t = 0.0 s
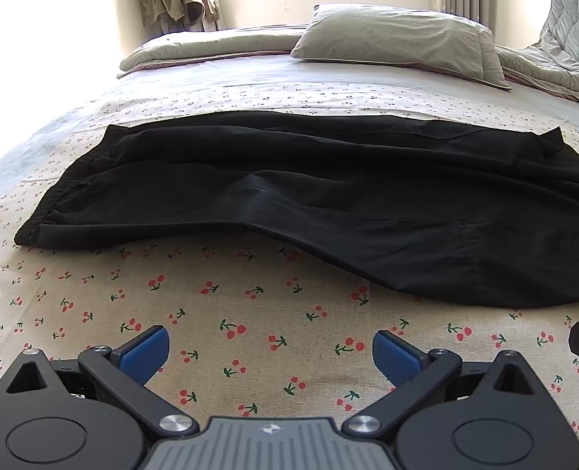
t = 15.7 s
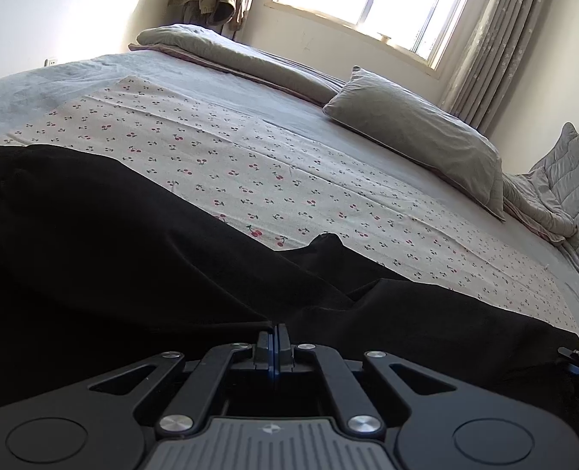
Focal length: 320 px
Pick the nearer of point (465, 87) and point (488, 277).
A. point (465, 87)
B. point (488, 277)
B. point (488, 277)
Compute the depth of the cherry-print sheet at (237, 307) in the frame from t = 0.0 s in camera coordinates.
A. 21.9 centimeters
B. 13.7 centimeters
A. 21.9 centimeters
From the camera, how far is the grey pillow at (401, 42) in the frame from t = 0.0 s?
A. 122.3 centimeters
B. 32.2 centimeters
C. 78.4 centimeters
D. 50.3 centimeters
C. 78.4 centimeters
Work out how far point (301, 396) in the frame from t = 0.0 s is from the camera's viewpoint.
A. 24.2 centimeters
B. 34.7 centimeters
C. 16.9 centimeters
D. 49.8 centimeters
C. 16.9 centimeters
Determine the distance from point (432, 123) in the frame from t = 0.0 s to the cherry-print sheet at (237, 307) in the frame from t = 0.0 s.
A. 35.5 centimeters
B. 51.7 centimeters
A. 35.5 centimeters
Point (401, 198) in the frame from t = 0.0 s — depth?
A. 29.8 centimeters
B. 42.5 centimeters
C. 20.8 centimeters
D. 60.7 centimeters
A. 29.8 centimeters
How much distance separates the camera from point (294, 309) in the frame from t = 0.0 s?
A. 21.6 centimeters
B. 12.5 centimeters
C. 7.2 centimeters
A. 21.6 centimeters
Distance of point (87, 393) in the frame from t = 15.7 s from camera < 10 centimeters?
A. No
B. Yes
B. Yes
